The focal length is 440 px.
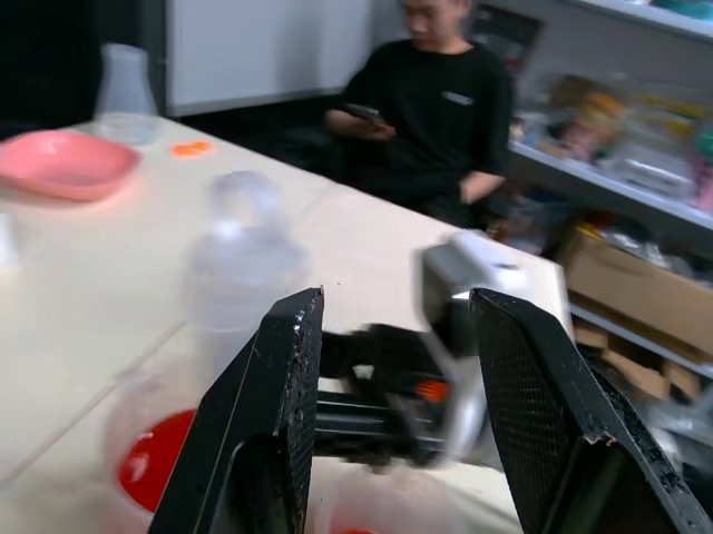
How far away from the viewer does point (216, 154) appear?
0.733 m

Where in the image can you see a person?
[441, 105]

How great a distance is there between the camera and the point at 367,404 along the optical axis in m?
0.186

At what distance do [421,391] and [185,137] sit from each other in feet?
2.283

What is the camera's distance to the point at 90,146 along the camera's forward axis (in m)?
0.592

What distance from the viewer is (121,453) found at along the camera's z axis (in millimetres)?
223

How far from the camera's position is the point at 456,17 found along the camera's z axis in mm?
1114

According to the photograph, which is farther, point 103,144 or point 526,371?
point 103,144

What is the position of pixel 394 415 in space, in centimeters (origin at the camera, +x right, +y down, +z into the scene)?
(1.7, 6.3, 18.7)

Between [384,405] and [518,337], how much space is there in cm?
12.2

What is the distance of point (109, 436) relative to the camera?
8.10 inches

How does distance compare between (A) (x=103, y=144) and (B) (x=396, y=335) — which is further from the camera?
(A) (x=103, y=144)

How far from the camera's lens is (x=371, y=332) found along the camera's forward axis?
0.214 m

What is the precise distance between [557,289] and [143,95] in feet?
2.281

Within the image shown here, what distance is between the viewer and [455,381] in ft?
0.653

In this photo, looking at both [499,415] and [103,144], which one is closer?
[499,415]

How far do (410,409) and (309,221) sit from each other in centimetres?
46.2

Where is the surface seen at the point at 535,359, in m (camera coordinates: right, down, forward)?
(0.029, 0.015, 0.070)
